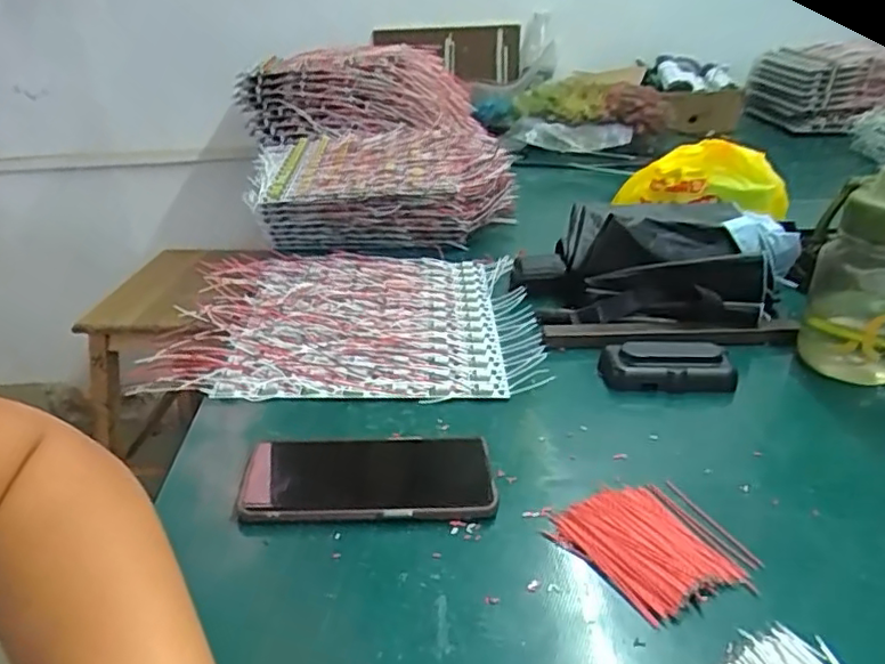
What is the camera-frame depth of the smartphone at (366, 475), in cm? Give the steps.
Edge pixels: (240, 484), (494, 480)
Physical size across the view ≈ 17.2 cm
Size in the image = √((494 − 240)² + (484 − 480)²) = 254 px
Focal length ≈ 670 px
Distance from the camera = focal length × physical size / size in the image = 670 × 17.2 / 254 = 45.4 cm
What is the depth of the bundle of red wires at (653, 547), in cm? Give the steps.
Edge pixels: (550, 517), (759, 567)
Physical size across the view ≈ 12.9 cm
Size in the image = √((759 − 550)² + (567 − 517)²) = 215 px
Distance from the camera = focal length × physical size / size in the image = 670 × 12.9 / 215 = 40.2 cm
